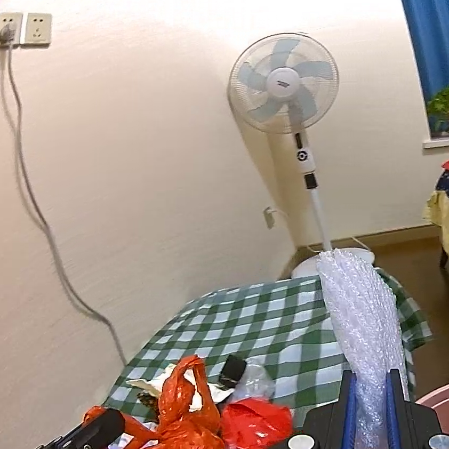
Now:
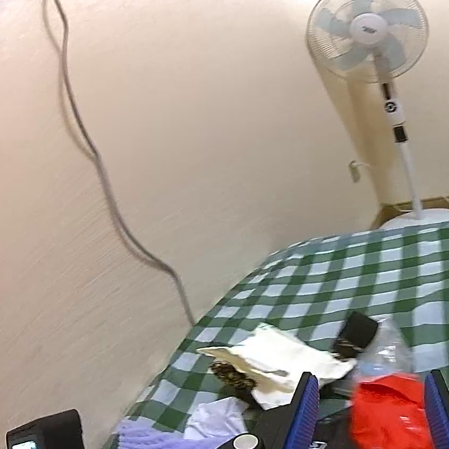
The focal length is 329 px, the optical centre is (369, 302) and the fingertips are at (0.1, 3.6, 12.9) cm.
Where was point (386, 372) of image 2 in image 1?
[248, 396]
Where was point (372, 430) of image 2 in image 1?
[231, 433]
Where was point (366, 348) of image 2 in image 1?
[239, 381]
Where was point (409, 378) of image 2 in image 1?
[259, 400]
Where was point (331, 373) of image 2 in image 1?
[215, 398]
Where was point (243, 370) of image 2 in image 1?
[159, 399]
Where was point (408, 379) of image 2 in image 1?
[259, 401]
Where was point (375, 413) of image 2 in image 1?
[234, 422]
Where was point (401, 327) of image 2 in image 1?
[267, 365]
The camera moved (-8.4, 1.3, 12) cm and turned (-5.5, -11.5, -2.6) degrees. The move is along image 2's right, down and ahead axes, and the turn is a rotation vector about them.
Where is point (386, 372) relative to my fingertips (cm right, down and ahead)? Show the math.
Same point in image 1: (248, 396)
Lens distortion: too large to triangulate
Depth by eye ≈ 27.7 cm
Right of the camera = (x − centre x) × depth / focal length = (386 − 369) × 27.7 / 329 = 1.4 cm
Down from the camera = (y − centre y) × depth / focal length = (372 − 302) × 27.7 / 329 = 5.9 cm
From the fingertips = (right, down, depth) − fingertips = (1.4, 5.9, 27.7) − (0.1, 3.6, 12.9) = (1.3, 2.3, 14.8) cm
Is that point where the fingertips would close? no
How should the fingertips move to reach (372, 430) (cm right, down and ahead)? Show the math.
Same point in image 1: (231, 433)
Lens distortion: too large to triangulate
Depth by eye ≈ 20.4 cm
Right of the camera ≈ 0.2 cm
Down from the camera ≈ 8.4 cm
From the fingertips = (right, down, depth) − fingertips = (0.2, 8.4, 20.4) − (0.1, 3.6, 12.9) = (0.1, 4.8, 7.5) cm
Is that point where the fingertips would close? no
